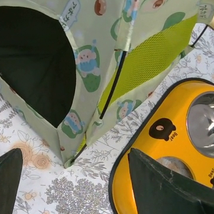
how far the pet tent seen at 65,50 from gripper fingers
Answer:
34.8 centimeters
